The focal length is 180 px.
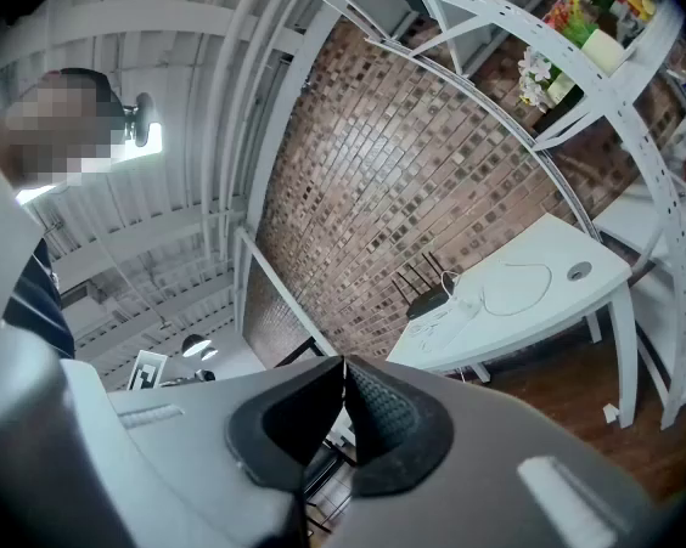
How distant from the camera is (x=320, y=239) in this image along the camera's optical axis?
143.7 cm

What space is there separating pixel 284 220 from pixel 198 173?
3.333 feet

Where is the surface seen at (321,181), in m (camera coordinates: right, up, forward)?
(-0.150, 0.638, 1.182)

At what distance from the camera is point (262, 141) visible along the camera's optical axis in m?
1.43

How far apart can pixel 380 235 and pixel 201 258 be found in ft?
8.04

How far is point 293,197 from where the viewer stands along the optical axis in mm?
1420

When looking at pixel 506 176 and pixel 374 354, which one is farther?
pixel 374 354

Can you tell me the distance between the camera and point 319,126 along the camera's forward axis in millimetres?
995

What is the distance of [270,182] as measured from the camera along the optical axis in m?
1.52

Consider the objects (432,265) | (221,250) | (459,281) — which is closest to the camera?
(459,281)

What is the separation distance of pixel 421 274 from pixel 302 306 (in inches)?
58.38

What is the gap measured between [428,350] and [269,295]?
2484 millimetres

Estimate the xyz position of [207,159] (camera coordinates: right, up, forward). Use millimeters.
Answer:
(-1099, 907, 1141)

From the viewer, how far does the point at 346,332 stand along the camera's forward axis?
177.2 cm

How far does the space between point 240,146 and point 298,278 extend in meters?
1.33

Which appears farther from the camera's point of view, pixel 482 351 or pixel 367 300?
pixel 367 300

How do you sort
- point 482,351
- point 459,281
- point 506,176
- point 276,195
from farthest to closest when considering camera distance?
1. point 276,195
2. point 459,281
3. point 506,176
4. point 482,351

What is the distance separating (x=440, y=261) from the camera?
924 millimetres

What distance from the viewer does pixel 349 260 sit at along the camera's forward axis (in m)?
1.34

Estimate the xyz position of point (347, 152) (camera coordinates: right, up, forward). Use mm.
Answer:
(21, 727, 975)

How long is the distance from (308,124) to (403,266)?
1.15m

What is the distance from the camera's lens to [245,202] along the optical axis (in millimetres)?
2010

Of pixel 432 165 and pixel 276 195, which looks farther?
pixel 276 195
